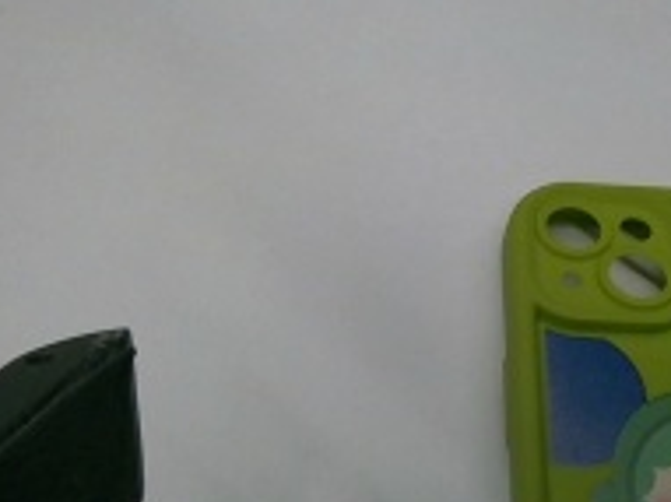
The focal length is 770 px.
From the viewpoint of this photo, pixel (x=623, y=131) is 0.202 m away.
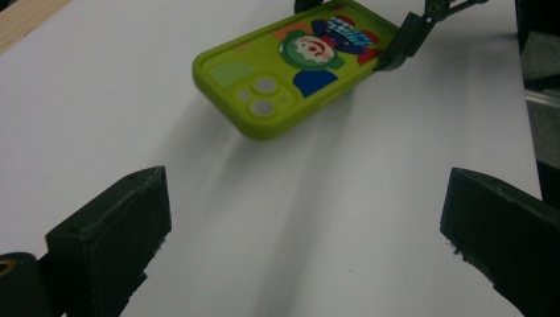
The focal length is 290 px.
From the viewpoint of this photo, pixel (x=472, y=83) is 0.285 m away.
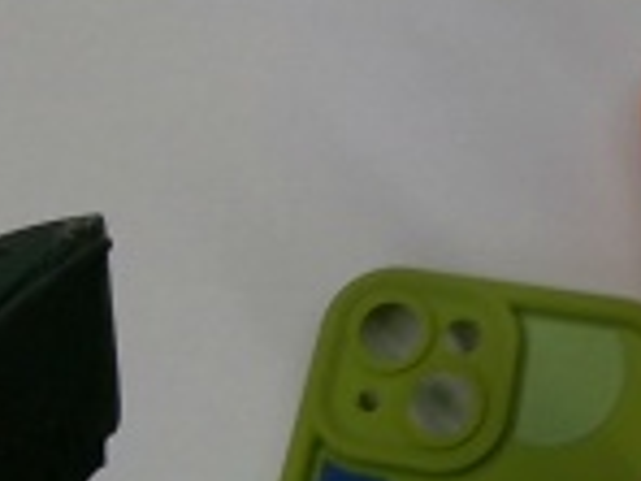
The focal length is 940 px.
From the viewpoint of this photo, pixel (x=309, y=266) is 0.214 m away.
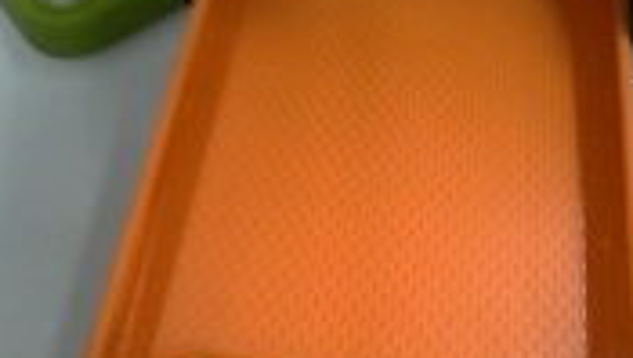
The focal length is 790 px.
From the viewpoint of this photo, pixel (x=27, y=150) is 0.212 m away.
